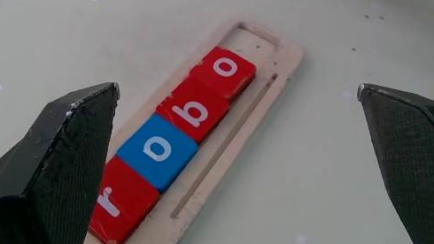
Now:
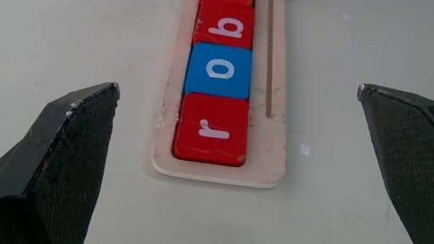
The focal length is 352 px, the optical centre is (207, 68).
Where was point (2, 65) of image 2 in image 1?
[5, 138]
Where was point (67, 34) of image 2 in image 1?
hidden
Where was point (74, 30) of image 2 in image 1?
hidden
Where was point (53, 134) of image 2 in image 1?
on the gripper
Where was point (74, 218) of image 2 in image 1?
on the gripper
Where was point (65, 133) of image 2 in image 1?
on the gripper
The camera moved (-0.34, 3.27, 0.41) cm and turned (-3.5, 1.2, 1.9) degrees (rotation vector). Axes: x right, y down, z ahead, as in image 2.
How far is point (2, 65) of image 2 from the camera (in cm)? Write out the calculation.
Match in image 1: (5, 138)
Lens distortion: small
With the camera's turn undone = (5, 138) rotated by (3.5, -1.2, -1.9) degrees = (-1, 123)
Disparity in y = 123 - 65 = 58 px
Pixels from centre = 123 - 68 = 55 px
Depth = (focal length * move down - pixels from centre * move ahead) / disparity = (352 * 3.27 - 55 * 0.41) / 58 = (1151.04 - 22.55) / 58 = 1128.49 / 58 = 19.5 cm
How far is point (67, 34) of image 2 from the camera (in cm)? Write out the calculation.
Match in image 1: hidden, so can't triangulate
Depth by eye: about 20.1 cm
